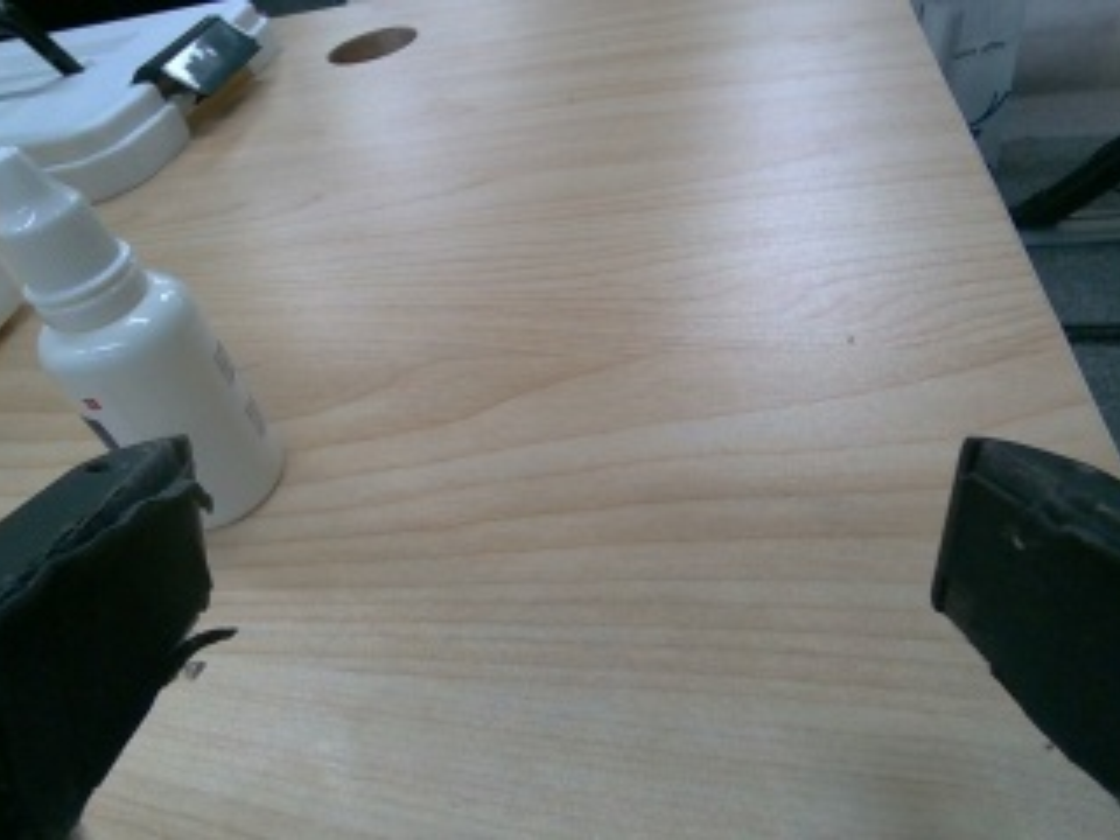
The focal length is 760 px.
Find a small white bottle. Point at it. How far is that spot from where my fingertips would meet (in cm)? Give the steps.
Where the fingertips would meet: at (566, 463), depth ≈ 11.2 cm
Small white bottle: at (134, 355), depth ≈ 14.0 cm
Ahead = object depth - fingertip depth = 14.0 - 11.2 = 2.8 cm
Right of the fingertips ≈ -7.7 cm
Down from the fingertips ≈ -1.8 cm
Total distance = √(ahead² + right² + down²) = √(2.8² + (-7.7)² + (-1.8)²) = 8.4 cm
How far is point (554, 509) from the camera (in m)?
0.152
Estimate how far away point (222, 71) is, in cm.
35.3
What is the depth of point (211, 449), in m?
0.157
